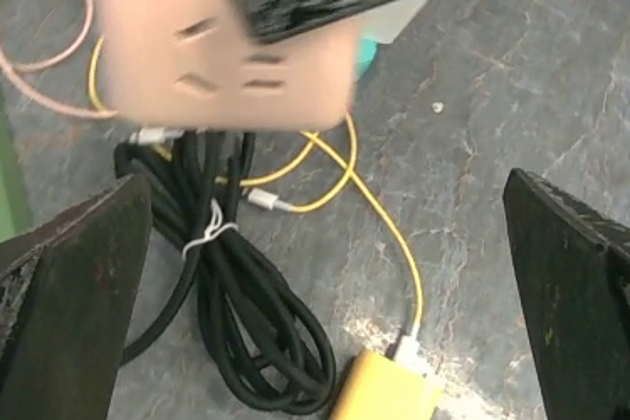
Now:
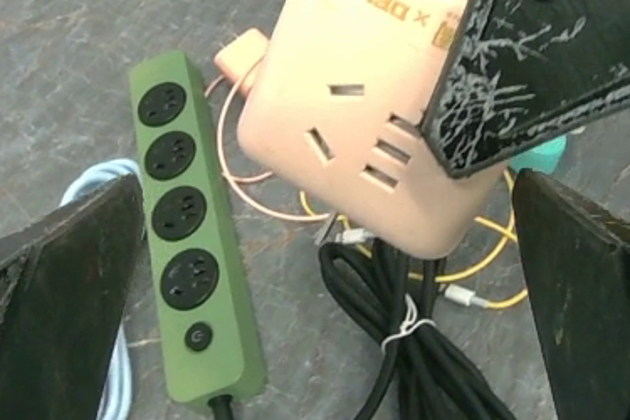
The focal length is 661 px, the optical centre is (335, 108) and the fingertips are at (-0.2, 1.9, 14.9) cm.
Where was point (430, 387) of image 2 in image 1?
[234, 290]
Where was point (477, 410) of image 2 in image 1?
[279, 310]
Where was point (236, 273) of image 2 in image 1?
[10, 173]
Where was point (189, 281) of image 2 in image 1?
out of view
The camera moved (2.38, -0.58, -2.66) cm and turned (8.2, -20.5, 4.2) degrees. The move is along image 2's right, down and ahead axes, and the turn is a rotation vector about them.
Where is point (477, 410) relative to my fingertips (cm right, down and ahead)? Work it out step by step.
Match in image 1: (279, 310)
Lens distortion: small
With the camera's turn undone = (279, 310) rotated by (-8.2, 20.5, -4.2) degrees = (545, 425)
Disparity in x = 545 - 477 = 68 px
Pixels from centre = 545 - 335 = 210 px
Depth = (focal length * move right - pixels from centre * move ahead) / disparity = (661 * 2.38 - 210 * (-2.66)) / 68 = (1573.18 - (-558.6)) / 68 = 2131.78 / 68 = 31.3 cm
Right of the camera ≈ 6.8 cm
Down from the camera ≈ 14.5 cm
Offset = (right, down, depth) - fingertips = (6.8, 14.5, 31.3) - (-0.2, 1.9, 14.9) = (7.0, 12.6, 16.4) cm
Between the fingers? no
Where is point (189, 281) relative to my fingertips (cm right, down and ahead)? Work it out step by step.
Match in image 1: out of view, so can't triangulate
Estimated depth ≈ 37.5 cm
Right of the camera = (x - centre x) * depth / focal length = (189 - 335) * 37.5 / 661 = -8.3 cm
Down from the camera = (y - centre y) * depth / focal length = (281 - 108) * 37.5 / 661 = 9.8 cm
Offset = (right, down, depth) - fingertips = (-8.3, 9.8, 37.5) - (-0.2, 1.9, 14.9) = (-8.1, 7.9, 22.6) cm
Between the fingers? no
